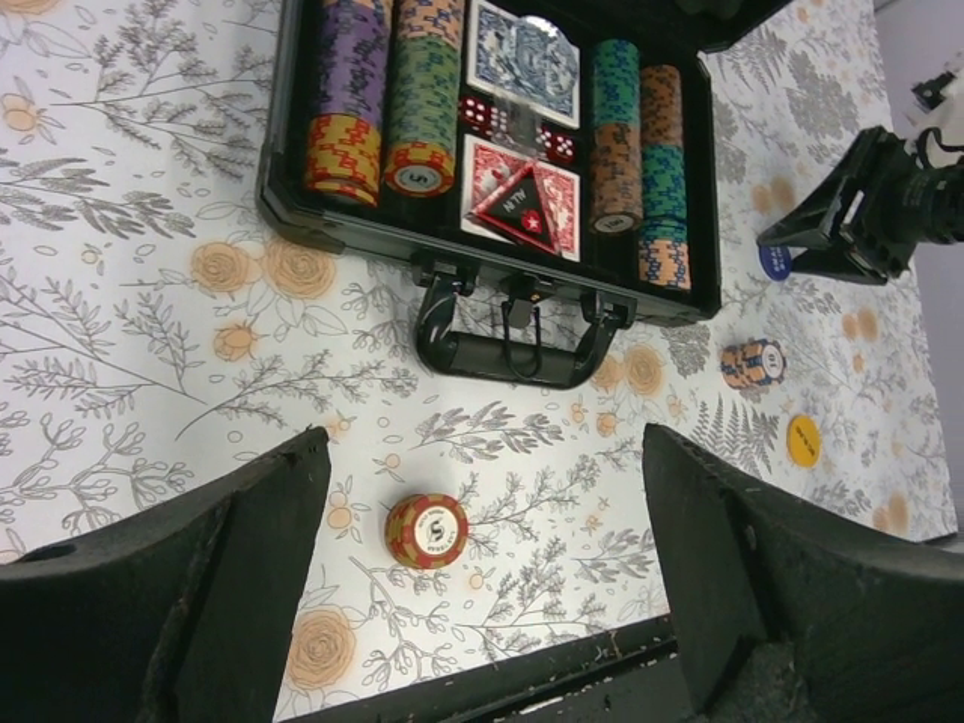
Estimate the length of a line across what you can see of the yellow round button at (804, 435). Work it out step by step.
Physical size: about 4.6 cm
Opposite edges: (804, 416), (804, 466)
Size in pixels = 466 - 416 = 50 px
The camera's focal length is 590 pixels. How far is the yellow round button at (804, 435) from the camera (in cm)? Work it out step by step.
Depth = focal length * physical size / size in pixels = 590 * 4.6 / 50 = 54.3 cm
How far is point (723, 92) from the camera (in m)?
0.56
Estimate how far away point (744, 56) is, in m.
0.59
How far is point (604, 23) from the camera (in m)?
0.42
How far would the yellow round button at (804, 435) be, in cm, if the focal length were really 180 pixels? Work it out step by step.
Depth = focal length * physical size / size in pixels = 180 * 4.6 / 50 = 16.6 cm
